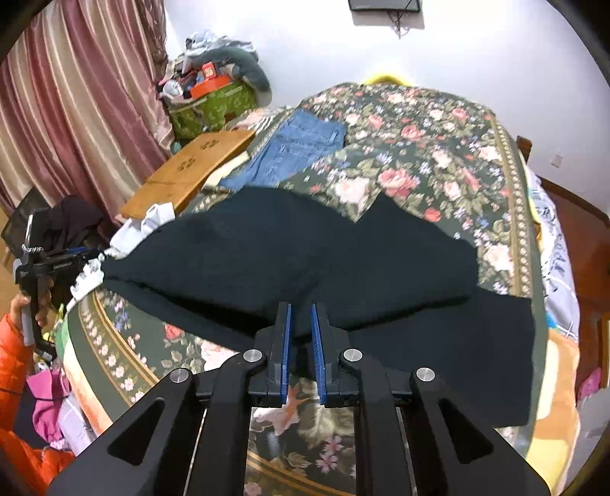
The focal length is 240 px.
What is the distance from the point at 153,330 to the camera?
171 millimetres

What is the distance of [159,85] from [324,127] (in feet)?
5.544

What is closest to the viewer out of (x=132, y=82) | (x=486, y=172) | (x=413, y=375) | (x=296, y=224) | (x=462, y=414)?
(x=462, y=414)

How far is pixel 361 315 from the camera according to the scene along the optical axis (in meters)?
0.179

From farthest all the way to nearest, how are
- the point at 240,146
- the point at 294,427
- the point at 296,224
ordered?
1. the point at 240,146
2. the point at 296,224
3. the point at 294,427

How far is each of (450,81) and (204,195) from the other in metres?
1.458

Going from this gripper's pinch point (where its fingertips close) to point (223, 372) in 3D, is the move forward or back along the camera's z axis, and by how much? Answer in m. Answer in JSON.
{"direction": "back", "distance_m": 0.060}

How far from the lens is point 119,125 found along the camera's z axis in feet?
3.652

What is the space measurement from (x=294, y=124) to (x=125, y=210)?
2.127 feet

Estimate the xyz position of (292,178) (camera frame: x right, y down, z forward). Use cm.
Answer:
(-1.0, -12.8, 39.2)

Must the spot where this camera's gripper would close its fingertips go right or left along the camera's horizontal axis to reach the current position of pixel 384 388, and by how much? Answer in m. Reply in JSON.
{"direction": "right", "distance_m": 0.026}

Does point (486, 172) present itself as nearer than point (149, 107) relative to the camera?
Yes

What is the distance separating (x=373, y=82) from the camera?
1.130 metres

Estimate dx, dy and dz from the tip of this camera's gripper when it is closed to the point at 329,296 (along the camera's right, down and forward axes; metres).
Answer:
(0.025, -0.001, 0.061)

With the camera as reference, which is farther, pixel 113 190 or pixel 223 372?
pixel 113 190

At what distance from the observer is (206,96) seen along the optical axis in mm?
1213

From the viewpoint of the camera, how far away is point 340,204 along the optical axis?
327 millimetres

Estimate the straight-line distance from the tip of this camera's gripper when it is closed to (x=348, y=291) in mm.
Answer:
78

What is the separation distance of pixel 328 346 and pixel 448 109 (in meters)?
0.700

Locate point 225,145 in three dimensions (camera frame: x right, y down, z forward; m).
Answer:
(-0.264, -0.390, 0.769)

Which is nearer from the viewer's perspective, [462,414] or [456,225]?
[462,414]

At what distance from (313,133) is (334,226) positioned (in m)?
0.432

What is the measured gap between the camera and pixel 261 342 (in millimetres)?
89

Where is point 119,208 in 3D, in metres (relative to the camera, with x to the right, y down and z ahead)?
(-1.246, -0.310, 1.273)

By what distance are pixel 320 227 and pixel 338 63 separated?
4.842 feet

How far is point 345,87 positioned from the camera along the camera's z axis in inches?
26.62

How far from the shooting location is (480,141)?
39.0 centimetres
